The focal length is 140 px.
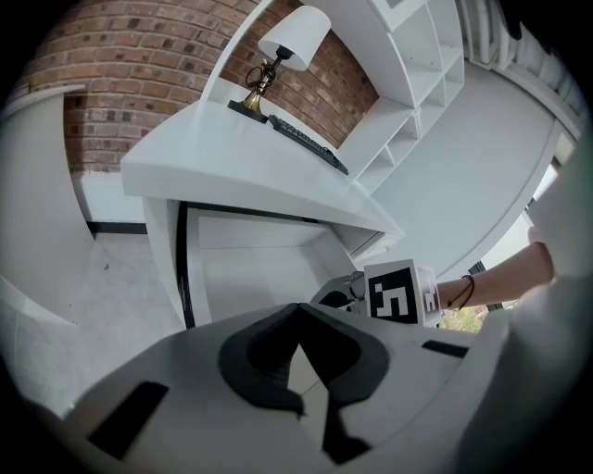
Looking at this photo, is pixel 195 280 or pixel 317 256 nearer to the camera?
pixel 195 280

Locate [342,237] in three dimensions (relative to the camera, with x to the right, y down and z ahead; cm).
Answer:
(13.4, 0.3, 39.0)

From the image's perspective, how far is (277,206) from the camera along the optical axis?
0.249ft

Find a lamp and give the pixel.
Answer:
[292,38]

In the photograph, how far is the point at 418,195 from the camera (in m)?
0.77

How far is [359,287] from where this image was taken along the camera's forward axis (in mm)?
156

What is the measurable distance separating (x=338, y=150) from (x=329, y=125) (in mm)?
156

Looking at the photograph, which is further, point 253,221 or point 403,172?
point 403,172

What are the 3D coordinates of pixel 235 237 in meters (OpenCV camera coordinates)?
(-0.108, 0.002, 0.242)

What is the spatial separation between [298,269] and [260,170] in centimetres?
28.4

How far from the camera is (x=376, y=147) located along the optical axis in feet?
1.88

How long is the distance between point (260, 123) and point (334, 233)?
14.95 inches

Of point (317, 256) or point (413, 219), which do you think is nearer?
point (317, 256)

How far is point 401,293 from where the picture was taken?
10.7cm

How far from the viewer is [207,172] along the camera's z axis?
46 mm

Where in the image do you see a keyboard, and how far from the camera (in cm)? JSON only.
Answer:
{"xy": [306, 143], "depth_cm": 44.1}

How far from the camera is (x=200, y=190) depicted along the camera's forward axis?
48mm

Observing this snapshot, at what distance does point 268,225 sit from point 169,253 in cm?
18.0

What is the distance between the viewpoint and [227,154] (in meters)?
0.07
